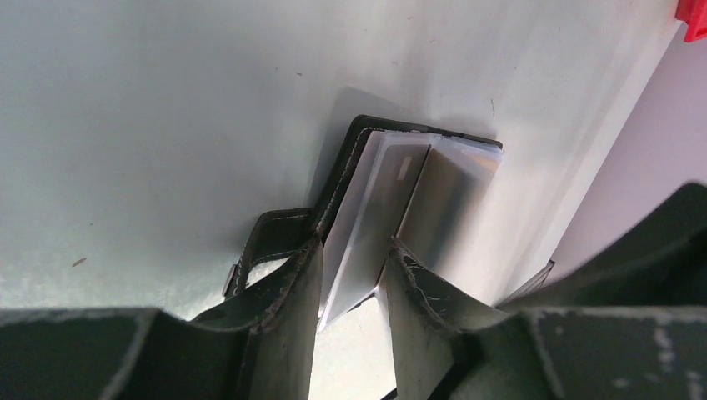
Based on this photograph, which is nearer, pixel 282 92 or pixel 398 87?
pixel 282 92

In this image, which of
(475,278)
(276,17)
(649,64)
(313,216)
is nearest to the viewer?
(276,17)

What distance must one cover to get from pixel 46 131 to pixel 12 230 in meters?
0.02

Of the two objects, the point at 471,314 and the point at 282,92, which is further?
the point at 282,92

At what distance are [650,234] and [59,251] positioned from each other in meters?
0.22

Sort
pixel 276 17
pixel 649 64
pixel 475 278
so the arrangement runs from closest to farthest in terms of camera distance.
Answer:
pixel 276 17
pixel 475 278
pixel 649 64

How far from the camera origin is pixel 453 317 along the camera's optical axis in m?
0.07

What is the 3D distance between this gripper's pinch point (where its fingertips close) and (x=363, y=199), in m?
0.02

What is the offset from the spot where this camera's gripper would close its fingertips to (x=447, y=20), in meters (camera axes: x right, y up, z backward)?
(0.041, 0.095, -0.002)

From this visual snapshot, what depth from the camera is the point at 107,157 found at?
8.5cm

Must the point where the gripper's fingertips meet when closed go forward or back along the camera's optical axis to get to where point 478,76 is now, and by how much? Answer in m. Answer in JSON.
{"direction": "forward", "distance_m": 0.042}

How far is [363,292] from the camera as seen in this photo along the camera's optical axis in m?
0.20

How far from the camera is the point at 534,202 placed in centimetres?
41.2

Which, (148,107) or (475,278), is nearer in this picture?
(148,107)

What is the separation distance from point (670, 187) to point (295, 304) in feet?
2.66

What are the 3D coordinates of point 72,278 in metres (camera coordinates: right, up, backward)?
(-0.073, -0.020, -0.091)

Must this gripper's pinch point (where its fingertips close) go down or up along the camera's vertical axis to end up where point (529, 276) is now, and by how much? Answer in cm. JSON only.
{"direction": "down", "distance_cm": 11.7}

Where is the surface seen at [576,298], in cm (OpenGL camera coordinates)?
(9.2, -4.0, -14.7)

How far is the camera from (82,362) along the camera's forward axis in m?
0.03

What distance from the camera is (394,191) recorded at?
171 mm

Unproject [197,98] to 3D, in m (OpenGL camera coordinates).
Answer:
(-0.041, 0.027, -0.093)

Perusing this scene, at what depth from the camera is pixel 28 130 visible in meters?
0.07

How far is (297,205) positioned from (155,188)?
53mm

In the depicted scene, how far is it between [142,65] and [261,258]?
75 mm

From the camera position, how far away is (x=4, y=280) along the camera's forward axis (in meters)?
0.08

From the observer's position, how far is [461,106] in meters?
0.19

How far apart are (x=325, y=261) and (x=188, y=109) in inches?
3.36
